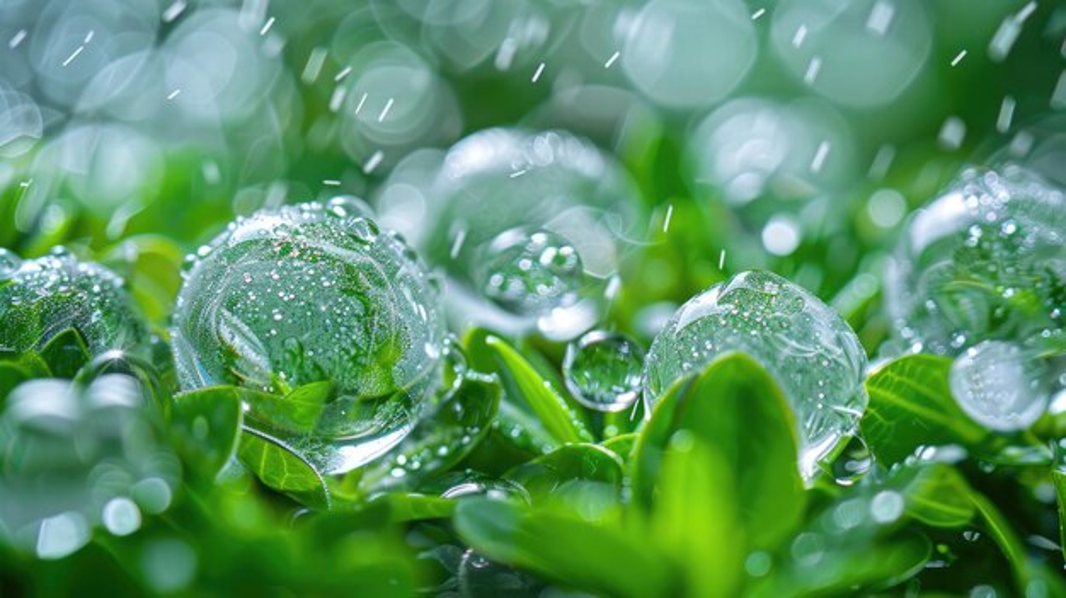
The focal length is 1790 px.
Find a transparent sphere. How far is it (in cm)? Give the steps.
Pixel: (315, 326)
Edges: (200, 251), (424, 397)
Span in pixels = √((424 − 200)² + (397 − 251)²) = 267 px
True span ≈ 1.6 cm
Distance = focal length × true span ÷ span in pixels = 1790 × 1.6 ÷ 267 = 10.7 cm
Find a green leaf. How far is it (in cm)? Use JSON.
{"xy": [734, 437], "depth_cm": 9.5}
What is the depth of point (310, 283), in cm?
10.5
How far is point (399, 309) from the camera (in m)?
0.11
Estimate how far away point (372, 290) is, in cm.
10.6
